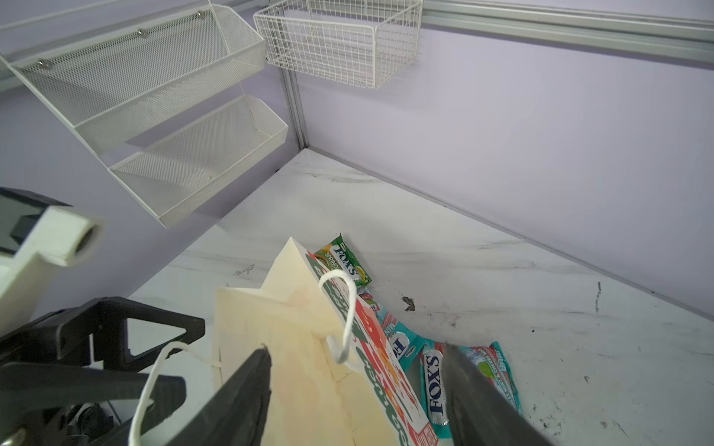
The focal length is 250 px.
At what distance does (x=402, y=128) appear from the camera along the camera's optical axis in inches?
24.72

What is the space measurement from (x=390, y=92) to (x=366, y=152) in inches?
7.49

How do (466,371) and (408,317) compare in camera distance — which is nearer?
(466,371)

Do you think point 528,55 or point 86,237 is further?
point 528,55

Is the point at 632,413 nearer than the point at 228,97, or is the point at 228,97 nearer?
the point at 632,413

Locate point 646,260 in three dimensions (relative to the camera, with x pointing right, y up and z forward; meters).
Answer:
(0.571, -0.082, 0.486)

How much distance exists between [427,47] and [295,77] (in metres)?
0.409

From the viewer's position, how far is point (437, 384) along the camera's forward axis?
396 mm

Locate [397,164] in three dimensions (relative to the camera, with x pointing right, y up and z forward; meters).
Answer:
(0.126, 0.134, 0.706)

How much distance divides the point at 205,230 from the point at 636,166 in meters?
0.916

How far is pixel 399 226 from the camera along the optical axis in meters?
0.631

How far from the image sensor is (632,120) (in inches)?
14.92

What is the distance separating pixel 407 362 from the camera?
421 mm

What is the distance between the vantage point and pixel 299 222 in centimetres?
65.7

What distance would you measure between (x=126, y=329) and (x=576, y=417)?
601mm

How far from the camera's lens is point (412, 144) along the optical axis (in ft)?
2.090

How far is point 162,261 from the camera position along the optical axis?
62.3 centimetres
